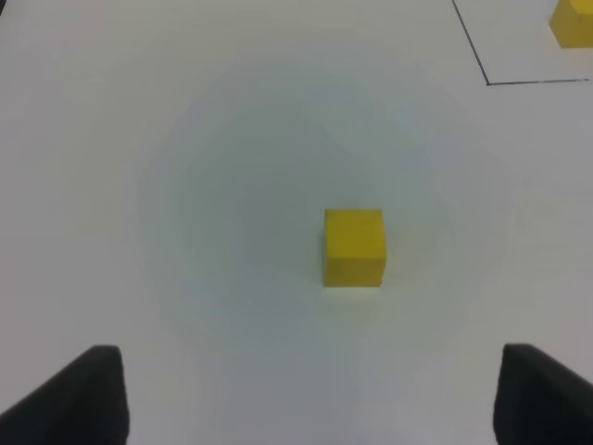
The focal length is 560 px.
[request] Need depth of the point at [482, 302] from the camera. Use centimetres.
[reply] roughly 38.7 cm
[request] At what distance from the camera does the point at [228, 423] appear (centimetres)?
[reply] roughly 33.9 cm
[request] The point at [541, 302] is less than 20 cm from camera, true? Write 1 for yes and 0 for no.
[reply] 0
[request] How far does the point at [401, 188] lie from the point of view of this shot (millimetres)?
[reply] roughly 443 mm
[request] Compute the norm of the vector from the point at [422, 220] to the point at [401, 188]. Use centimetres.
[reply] roughly 3.2 cm
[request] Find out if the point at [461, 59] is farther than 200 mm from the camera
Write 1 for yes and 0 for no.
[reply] 1
